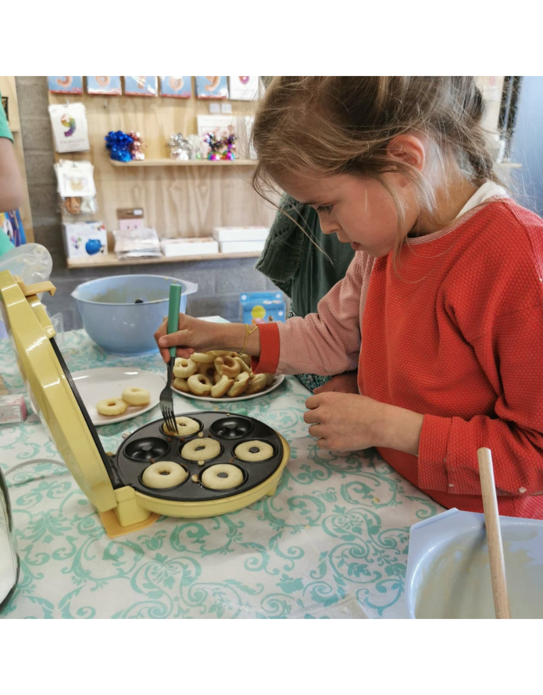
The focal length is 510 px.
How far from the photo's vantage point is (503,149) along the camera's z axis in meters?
0.74

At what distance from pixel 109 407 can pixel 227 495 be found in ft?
1.25

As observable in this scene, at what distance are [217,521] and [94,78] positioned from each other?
7.96 feet

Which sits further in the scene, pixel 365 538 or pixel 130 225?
pixel 130 225

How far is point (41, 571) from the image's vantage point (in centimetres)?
58

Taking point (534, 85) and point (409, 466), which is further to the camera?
point (534, 85)

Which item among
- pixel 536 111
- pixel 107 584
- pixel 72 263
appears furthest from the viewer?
pixel 72 263

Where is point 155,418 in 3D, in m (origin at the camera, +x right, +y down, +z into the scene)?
(-0.21, 0.13, 0.94)

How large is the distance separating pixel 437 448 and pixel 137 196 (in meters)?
2.45

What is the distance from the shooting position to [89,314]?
1195 mm

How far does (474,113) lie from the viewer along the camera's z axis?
2.24ft

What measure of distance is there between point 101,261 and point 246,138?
6.60 feet

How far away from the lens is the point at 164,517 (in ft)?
2.23

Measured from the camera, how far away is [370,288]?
860 millimetres

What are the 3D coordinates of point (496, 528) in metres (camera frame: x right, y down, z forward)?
(0.20, 0.16, 0.44)

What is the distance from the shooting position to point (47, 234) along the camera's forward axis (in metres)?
2.58

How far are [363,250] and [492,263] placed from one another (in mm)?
192

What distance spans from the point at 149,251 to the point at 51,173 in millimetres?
590

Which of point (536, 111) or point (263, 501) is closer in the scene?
point (263, 501)

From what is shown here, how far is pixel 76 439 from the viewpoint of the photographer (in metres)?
0.56

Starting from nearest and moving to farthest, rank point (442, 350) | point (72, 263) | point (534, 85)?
1. point (442, 350)
2. point (534, 85)
3. point (72, 263)

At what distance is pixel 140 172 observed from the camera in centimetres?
267

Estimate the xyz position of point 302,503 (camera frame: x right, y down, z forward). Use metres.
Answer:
(0.04, 0.22, 0.70)
